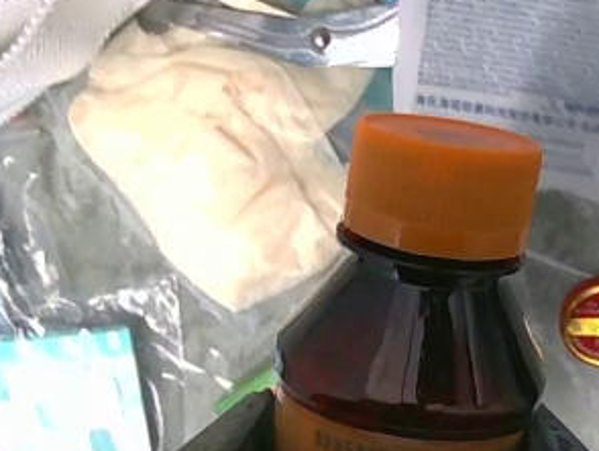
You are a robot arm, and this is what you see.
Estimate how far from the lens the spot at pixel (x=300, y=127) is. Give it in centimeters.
23.7
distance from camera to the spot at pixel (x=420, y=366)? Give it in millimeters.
110
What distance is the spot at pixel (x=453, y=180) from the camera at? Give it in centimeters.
10.7
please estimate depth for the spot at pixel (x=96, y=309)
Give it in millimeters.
271
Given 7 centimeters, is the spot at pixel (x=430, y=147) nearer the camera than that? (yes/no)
no
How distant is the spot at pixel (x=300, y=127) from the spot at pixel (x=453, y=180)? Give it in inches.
5.3
